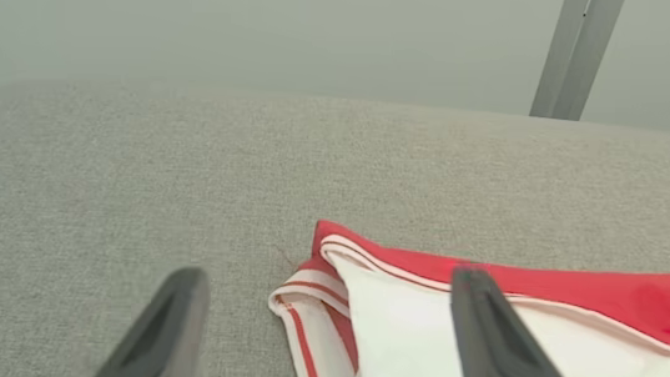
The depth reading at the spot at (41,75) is 79.8 centimeters.
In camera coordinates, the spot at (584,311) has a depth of 25.0 centimeters.
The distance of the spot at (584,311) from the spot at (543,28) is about 62.2 centimeters.
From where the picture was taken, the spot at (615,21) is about 79.5 centimeters away.
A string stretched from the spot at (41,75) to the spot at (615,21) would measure 73.8 centimeters.
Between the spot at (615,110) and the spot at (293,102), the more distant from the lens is the spot at (615,110).
